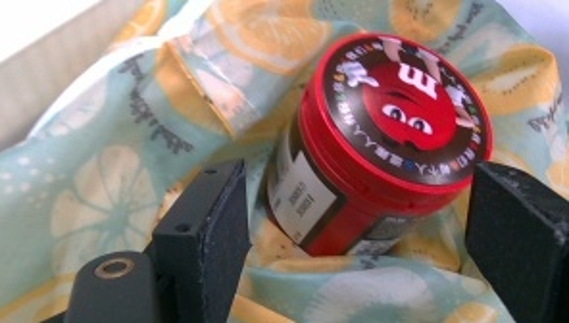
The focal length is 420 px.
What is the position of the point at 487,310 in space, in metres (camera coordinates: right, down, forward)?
(0.064, 0.047, 0.124)

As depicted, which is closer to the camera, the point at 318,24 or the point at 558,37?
the point at 318,24

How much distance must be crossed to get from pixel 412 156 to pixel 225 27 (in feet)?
0.239

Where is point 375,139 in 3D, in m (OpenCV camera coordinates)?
(0.027, -0.006, 0.120)

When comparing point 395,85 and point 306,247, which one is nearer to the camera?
point 395,85

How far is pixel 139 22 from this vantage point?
143 millimetres

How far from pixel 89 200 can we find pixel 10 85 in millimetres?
76

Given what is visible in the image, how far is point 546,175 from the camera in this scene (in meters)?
0.152

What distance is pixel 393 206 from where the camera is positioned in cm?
12.6

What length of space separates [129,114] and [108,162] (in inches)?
0.60

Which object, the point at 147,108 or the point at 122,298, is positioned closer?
the point at 122,298

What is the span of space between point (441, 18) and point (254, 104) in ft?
0.377

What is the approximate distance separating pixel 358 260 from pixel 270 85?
0.241ft

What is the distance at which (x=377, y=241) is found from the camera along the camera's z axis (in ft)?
0.490

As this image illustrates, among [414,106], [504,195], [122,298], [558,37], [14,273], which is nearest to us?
[122,298]

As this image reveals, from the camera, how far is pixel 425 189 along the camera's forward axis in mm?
118

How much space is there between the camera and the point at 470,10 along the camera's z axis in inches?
7.85

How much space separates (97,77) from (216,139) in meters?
0.039

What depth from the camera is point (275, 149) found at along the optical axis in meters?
0.163

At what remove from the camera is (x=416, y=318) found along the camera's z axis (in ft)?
0.479

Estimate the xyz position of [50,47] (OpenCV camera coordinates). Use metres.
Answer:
(-0.088, -0.043, 0.168)

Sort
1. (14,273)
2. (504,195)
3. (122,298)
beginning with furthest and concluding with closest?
1. (14,273)
2. (504,195)
3. (122,298)

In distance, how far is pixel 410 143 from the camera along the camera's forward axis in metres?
0.122
